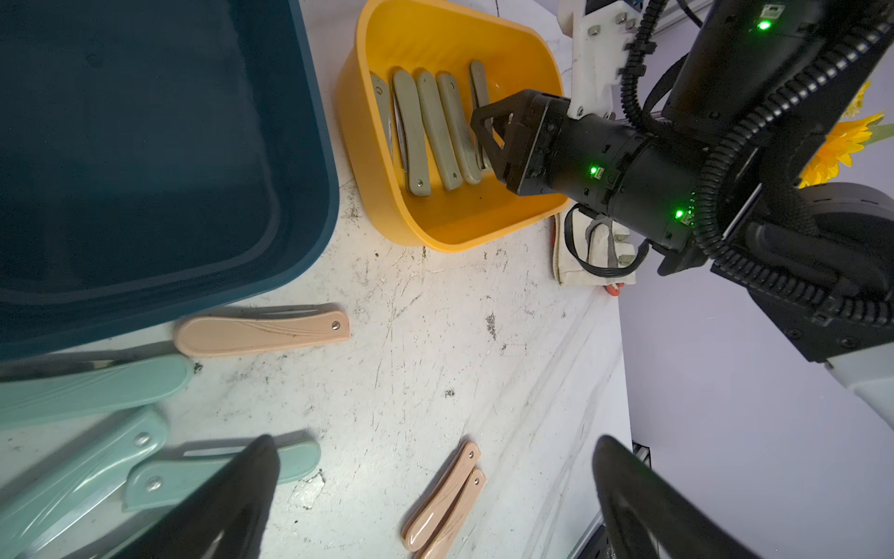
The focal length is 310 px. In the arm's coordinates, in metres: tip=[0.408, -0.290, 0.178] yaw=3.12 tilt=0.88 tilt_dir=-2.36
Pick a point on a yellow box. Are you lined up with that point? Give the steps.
Yellow box: pixel (411, 36)
Going straight down, the gripper lands at: (293, 377)
Error right in the picture ≈ 0.060 m
Error up in the picture ≈ 0.239 m
Picture right, in the arm's axes = (cos(yaw), sin(yaw)) = (cos(3.12), sin(3.12)) = (-1.000, 0.022)
Picture up, in the arm's axes = (-sin(yaw), cos(yaw)) = (-0.022, -1.000)
Move = error right × picture right + error up × picture up = 0.060 × (-1.000, 0.022) + 0.239 × (-0.022, -1.000) = (-0.065, -0.238) m
New position = tip + move = (0.408, -0.290) + (-0.065, -0.238) = (0.343, -0.528) m
Distance to move = √((-0.065)² + (-0.238)²) = 0.247 m
Lined up (within 0.02 m)? 0.247 ≥ 0.02, so no
